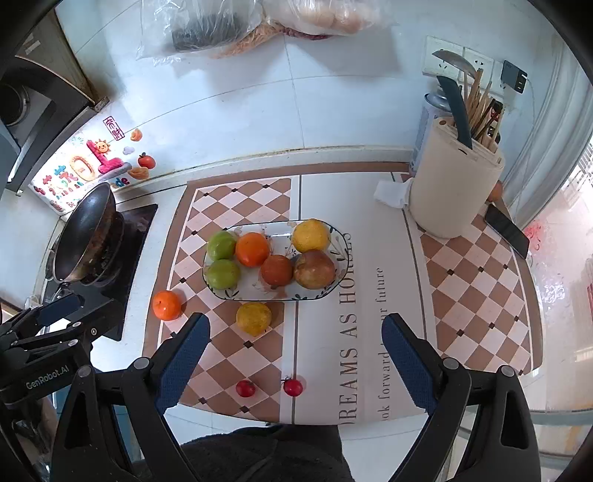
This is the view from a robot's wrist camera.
1. i need the depth for the surface at x=272, y=227
A: 11.0 centimetres B: 17.7 centimetres C: 28.3 centimetres D: 45.3 centimetres
D
2. For this image, determine the depth of the beige utensil holder at pixel x=452, y=192.
A: 30.9 centimetres B: 16.8 centimetres
A
3. How far from the camera would you say the surface at x=481, y=291 is?
A: 34.1 centimetres B: 71.0 centimetres C: 148.0 centimetres
A
4. distance from camera to the yellow fruit at pixel x=253, y=319?
A: 23.7 centimetres B: 34.4 centimetres
B
5. What is the depth value of the surface at x=349, y=77?
A: 34.4 centimetres B: 22.3 centimetres C: 53.1 centimetres D: 14.5 centimetres
A
6. The oval patterned plate at pixel x=259, y=294 — depth?
A: 24.7 centimetres B: 39.9 centimetres
B
7. What is the depth value of the surface at x=377, y=114?
A: 5.0 centimetres B: 10.2 centimetres C: 20.6 centimetres D: 41.6 centimetres
D
8. Is the surface at x=231, y=135 less than 34 centimetres away from where the picture was taken?
A: Yes B: No
B
